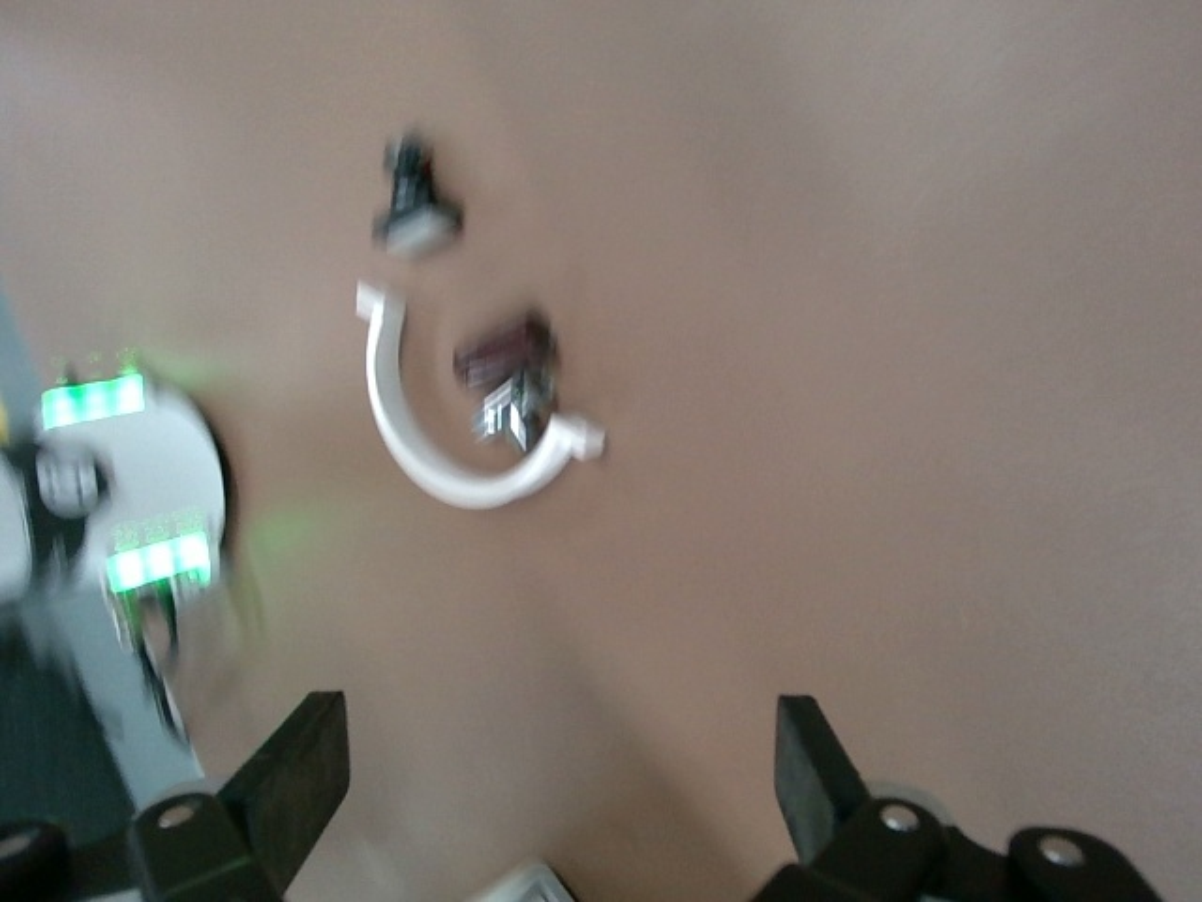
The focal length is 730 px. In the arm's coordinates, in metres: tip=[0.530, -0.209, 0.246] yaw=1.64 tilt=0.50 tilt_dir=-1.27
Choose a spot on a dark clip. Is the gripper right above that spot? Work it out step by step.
Dark clip: at (509, 367)
Spot straight below the gripper: (814, 489)
Error right in the image ~ -0.178 m
Error up in the image ~ 0.062 m
Image right, in the arm's axes = (cos(yaw), sin(yaw)) = (cos(1.64), sin(1.64)) = (-0.069, 0.998)
Image up, in the arm's axes = (-sin(yaw), cos(yaw)) = (-0.998, -0.069)
Move = error right * image right + error up * image up = -0.178 * (-0.069, 0.998) + 0.062 * (-0.998, -0.069) = (-0.050, -0.182) m
Goal = tip + move = (0.530, -0.209) + (-0.050, -0.182) = (0.480, -0.391) m
Distance to move = sqrt((-0.050)**2 + (-0.182)**2) = 0.189 m
Lined up (within 0.02 m)? 0.189 >= 0.02, so no
